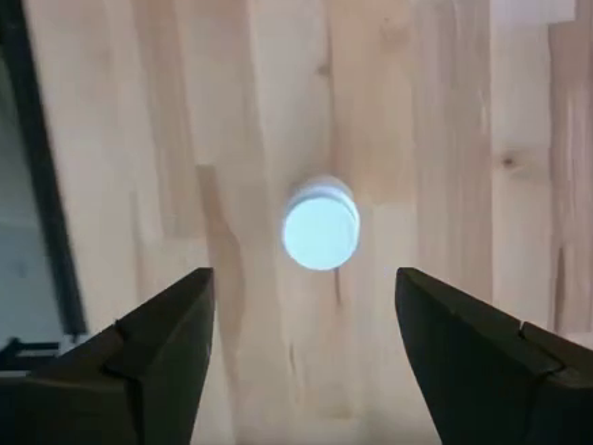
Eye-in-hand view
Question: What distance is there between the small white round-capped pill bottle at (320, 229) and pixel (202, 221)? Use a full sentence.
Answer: Measured in 3D, the distance from the small white round-capped pill bottle at (320, 229) to pixel (202, 221) is 11.4 centimetres.

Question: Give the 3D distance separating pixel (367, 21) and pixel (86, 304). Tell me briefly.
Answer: Going straight from pixel (367, 21) to pixel (86, 304) covers 27.1 centimetres.

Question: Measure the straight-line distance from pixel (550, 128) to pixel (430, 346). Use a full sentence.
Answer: Measured point to point, pixel (550, 128) and pixel (430, 346) are 23.3 centimetres apart.

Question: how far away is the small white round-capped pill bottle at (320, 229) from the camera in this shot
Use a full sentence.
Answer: The depth at the small white round-capped pill bottle at (320, 229) is 21.3 centimetres.

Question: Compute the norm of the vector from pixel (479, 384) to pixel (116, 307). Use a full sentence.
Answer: The direct distance between pixel (479, 384) and pixel (116, 307) works out to 29.4 centimetres.

